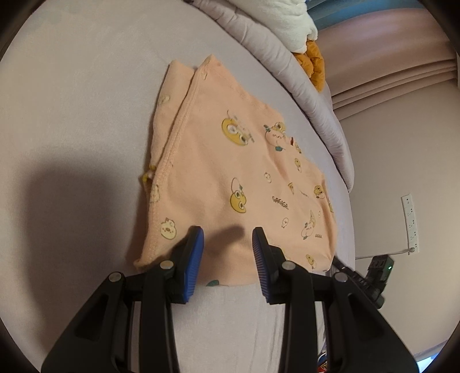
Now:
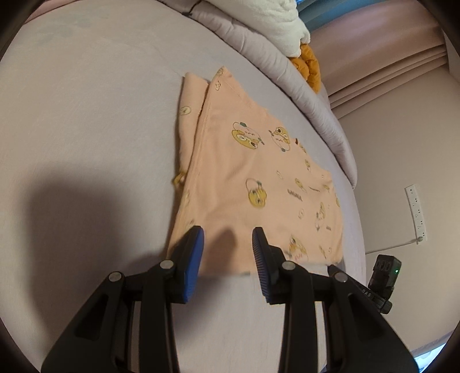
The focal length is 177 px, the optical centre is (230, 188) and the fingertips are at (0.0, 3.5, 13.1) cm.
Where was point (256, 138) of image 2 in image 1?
[247, 133]
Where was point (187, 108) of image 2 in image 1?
[166, 96]
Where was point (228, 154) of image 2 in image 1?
[212, 148]
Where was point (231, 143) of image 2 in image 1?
[216, 136]
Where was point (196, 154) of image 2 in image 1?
[169, 148]
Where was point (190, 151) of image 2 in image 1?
[162, 144]
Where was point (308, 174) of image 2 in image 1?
[300, 177]
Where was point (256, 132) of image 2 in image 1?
[247, 127]
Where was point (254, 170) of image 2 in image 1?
[240, 168]
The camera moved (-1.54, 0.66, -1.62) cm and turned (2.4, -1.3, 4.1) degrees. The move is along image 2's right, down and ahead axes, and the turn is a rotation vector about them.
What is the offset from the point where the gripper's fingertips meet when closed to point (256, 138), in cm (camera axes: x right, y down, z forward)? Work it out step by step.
Match in image 1: (247, 133)
Lens distortion: small
With the camera's turn undone = (247, 133) rotated by (-2.4, 1.3, -4.1) degrees = (247, 140)
Parallax in x = 247 - 256 = -9 px, too small to triangulate
Depth by eye ~ 20.3 cm
Right of the camera ~ 3.1 cm
Down from the camera ~ -5.9 cm
Offset = (right, down, depth) - fingertips = (3.1, -5.9, 20.3) - (0.0, 3.5, 13.1) = (3.1, -9.4, 7.2) cm
Is that point where the fingertips would close? no
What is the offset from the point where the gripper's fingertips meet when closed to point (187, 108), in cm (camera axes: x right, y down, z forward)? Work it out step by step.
Match in image 1: (166, 96)
Lens distortion: too large to triangulate
Depth by eye ~ 14.2 cm
Right of the camera ~ -3.8 cm
Down from the camera ~ -7.1 cm
Offset = (right, down, depth) - fingertips = (-3.8, -7.1, 14.2) - (0.0, 3.5, 13.1) = (-3.8, -10.6, 1.1) cm
Is that point where the fingertips would close? no
